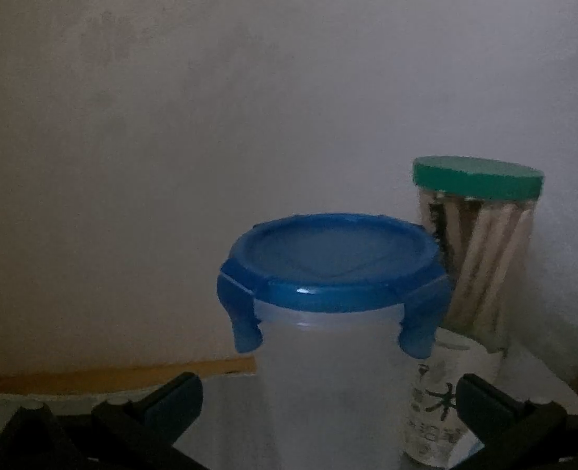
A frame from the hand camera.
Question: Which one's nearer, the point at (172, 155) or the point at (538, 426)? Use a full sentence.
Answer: In this photo, of the point at (172, 155) and the point at (538, 426), the one closer to the camera is the point at (538, 426).

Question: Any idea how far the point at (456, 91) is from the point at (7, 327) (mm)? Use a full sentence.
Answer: The point at (456, 91) and the point at (7, 327) sit about 477 mm from each other.

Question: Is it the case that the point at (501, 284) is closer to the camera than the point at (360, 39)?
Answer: Yes.

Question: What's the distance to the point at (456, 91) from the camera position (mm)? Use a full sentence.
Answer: Relative to the camera, the point at (456, 91) sits at a depth of 304 mm.

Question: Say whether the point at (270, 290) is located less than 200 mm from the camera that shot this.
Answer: Yes.

